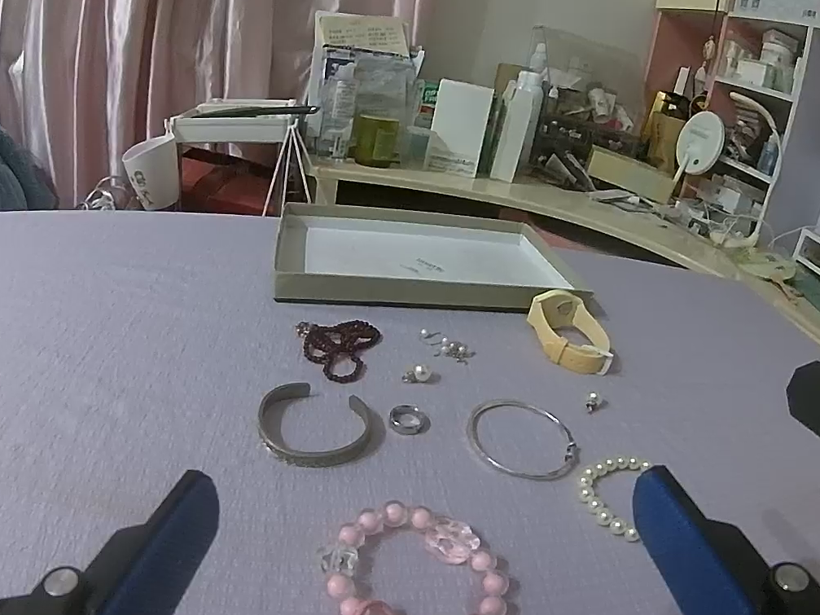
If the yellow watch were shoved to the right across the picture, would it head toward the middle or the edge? the edge
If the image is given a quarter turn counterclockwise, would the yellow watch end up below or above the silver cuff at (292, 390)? above
